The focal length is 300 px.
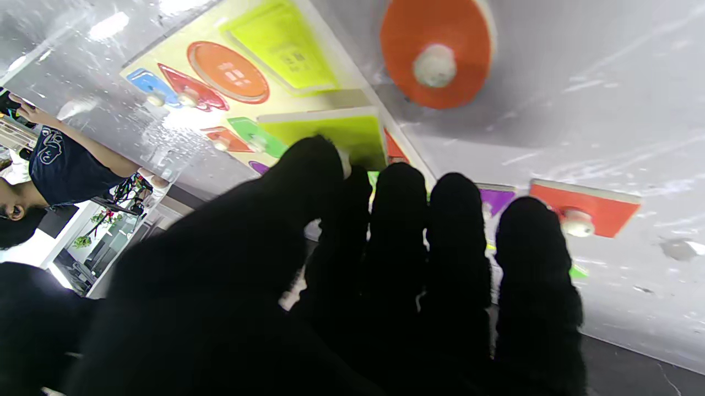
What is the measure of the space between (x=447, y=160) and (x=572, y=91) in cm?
6.8

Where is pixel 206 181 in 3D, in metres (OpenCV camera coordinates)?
(-0.267, -0.022, 0.538)

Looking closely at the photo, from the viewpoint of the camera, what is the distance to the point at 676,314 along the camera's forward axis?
21.2 cm

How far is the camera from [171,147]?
402mm

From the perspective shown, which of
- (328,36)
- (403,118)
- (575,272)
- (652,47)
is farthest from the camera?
(575,272)

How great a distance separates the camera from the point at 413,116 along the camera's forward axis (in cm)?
13.9

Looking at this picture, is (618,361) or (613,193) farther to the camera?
(618,361)

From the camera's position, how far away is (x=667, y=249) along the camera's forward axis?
5.84 inches

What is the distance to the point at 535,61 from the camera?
0.092m

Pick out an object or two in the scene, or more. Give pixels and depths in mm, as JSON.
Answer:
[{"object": "white knob", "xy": [435, 53], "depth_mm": 96}]

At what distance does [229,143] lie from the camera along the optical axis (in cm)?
27.6

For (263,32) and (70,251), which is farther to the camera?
(70,251)

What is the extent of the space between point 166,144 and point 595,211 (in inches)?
17.61

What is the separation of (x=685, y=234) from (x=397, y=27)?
0.514 ft

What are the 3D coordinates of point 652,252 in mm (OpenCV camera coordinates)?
(157, 31, 156)

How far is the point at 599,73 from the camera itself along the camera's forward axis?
3.41 inches

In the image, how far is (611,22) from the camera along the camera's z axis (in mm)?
74

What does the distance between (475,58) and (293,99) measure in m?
0.101
